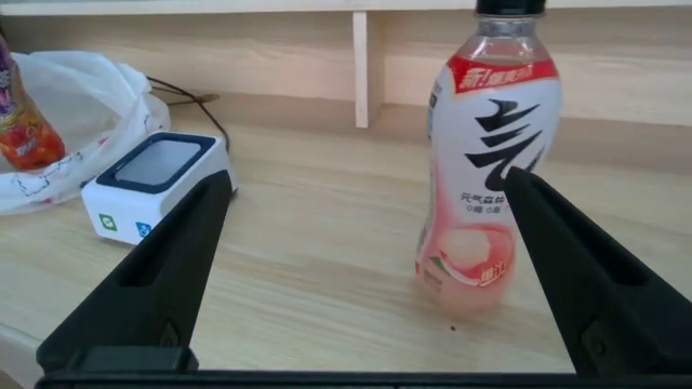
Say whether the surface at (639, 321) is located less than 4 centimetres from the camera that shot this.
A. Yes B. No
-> B. No
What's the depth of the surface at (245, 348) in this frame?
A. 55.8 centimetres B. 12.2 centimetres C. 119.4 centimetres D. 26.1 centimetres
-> D. 26.1 centimetres
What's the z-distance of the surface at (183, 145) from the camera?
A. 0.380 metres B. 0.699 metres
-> A. 0.380 metres
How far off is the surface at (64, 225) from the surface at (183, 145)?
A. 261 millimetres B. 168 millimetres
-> B. 168 millimetres
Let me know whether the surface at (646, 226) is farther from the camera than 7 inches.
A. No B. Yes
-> B. Yes
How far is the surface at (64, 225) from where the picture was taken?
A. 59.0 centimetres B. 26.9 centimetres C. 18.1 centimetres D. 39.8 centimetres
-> D. 39.8 centimetres
